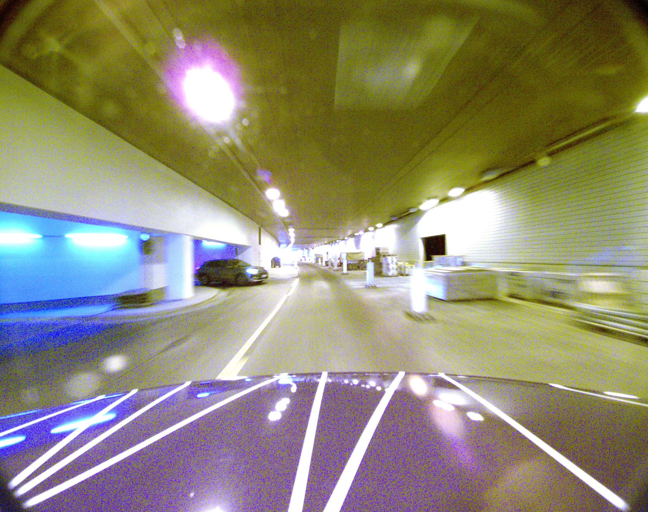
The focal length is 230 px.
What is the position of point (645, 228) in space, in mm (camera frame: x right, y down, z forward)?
(6929, -659, 4923)

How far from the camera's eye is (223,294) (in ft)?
34.9

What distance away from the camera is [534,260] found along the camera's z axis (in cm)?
741

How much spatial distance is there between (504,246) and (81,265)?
1498 cm

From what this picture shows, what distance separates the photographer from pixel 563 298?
5.82m

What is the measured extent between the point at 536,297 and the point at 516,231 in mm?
2670

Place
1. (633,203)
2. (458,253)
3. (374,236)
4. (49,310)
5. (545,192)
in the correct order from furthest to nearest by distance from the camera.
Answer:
1. (374,236)
2. (458,253)
3. (49,310)
4. (545,192)
5. (633,203)

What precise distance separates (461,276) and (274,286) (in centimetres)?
924

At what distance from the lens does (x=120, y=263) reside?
7.81 m

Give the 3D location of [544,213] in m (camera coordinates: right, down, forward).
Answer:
(6.77, -1.38, 7.01)

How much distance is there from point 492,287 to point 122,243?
12107 mm

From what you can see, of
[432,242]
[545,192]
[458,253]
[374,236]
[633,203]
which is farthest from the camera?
[374,236]

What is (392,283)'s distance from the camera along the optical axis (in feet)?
41.5

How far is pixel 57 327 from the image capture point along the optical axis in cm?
621

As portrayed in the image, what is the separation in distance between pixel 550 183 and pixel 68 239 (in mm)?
15467

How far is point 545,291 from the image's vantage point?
20.7 feet

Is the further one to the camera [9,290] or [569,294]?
[9,290]

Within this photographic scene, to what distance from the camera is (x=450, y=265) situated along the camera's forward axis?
10508mm

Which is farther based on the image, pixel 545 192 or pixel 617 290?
pixel 545 192

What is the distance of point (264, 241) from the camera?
22.9 metres

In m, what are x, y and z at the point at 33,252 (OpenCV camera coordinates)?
(-9.58, -0.18, 7.47)

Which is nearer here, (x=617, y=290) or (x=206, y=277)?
(x=617, y=290)

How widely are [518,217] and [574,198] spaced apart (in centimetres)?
173
